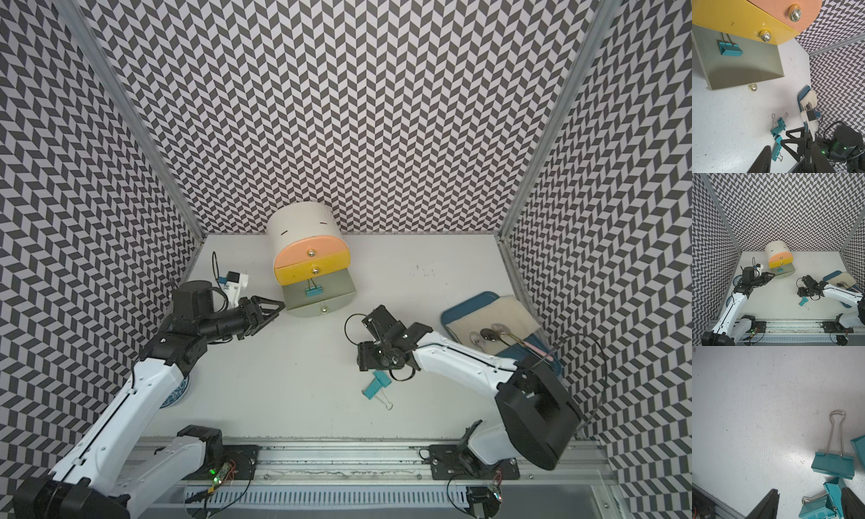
What is the distance between the camera and the surface at (772, 452)?
The depth is 6.6 inches.

What is the distance between the camera and the white counter at (748, 405)?
The depth is 7.3 inches.

What is the distance between the camera and the surface at (824, 422)?
The depth is 4.6 inches.

What is the distance between the camera and the surface at (777, 409)?
The depth is 6.1 inches.

What is the distance between the camera and the surface at (853, 370)?
The depth is 3.7 inches.

